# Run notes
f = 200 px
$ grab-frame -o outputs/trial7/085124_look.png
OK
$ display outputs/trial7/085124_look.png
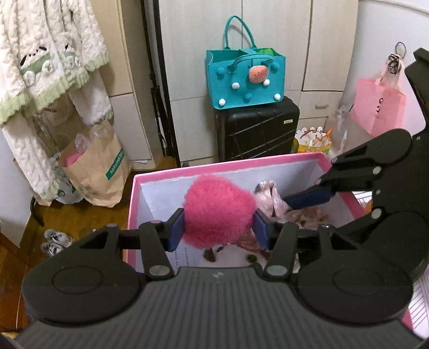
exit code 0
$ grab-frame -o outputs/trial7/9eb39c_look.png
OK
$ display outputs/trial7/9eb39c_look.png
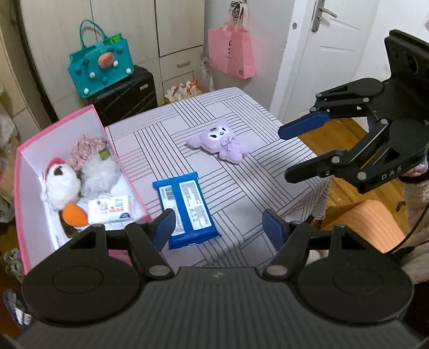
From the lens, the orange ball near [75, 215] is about 11 inches away.
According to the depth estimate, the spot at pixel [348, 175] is 5 inches from the camera.
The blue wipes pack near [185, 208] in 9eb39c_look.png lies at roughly 12 inches from the camera.
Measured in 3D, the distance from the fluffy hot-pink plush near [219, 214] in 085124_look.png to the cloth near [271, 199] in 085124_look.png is 3 inches.
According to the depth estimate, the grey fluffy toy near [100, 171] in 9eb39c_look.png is 12 inches from the camera.
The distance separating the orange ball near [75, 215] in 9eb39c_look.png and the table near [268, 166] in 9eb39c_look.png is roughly 15 inches.
